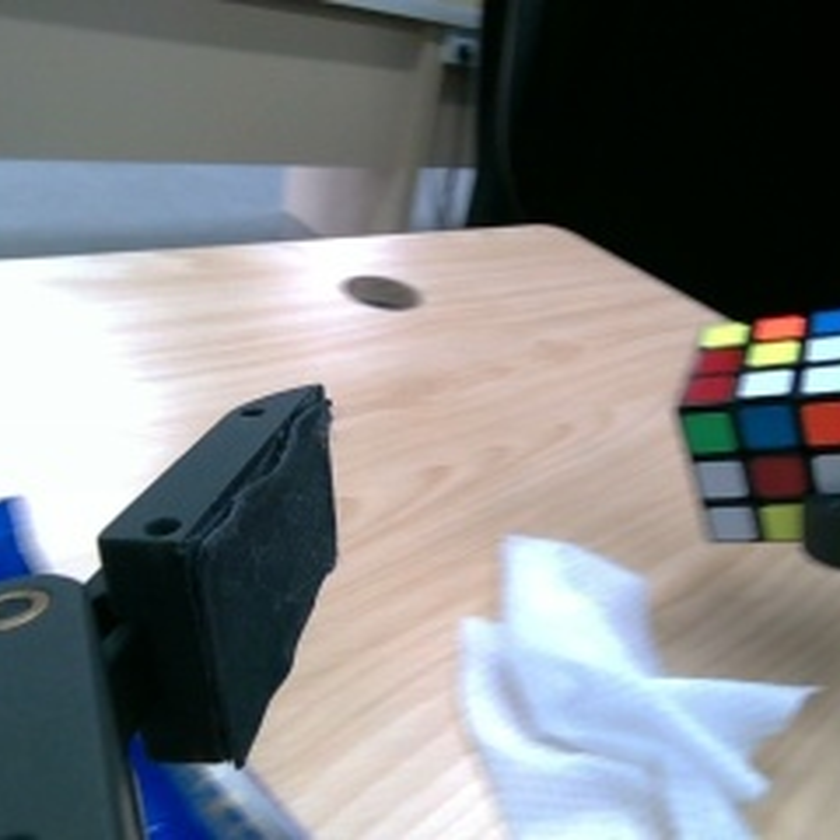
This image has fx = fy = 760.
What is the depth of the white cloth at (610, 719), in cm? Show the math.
Physical size ≈ 10.6 cm
Opposite edges: (460, 658), (768, 783)
Apparent size = sqrt((768 - 460)^2 + (783 - 658)^2) = 332 px
Distance from the camera = focal length * physical size / apparent size = 760 * 10.6 / 332 = 24.3 cm
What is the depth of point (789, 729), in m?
0.264
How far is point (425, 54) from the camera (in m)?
1.820
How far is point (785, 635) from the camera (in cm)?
30.4
